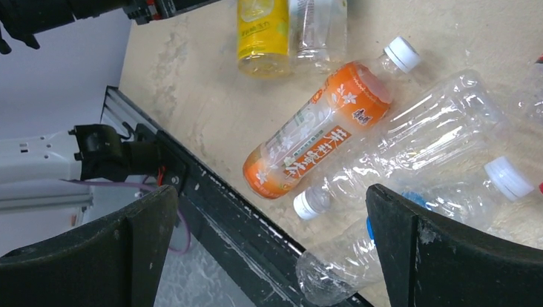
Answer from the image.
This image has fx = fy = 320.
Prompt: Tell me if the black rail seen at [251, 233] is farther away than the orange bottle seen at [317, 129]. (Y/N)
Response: Y

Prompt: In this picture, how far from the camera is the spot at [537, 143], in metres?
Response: 0.245 metres

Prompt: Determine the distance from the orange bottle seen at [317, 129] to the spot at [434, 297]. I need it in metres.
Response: 0.233 metres

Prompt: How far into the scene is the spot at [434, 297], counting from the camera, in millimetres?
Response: 86 millimetres

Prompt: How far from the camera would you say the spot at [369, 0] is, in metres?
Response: 0.339 metres

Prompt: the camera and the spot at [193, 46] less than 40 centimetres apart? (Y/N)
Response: N

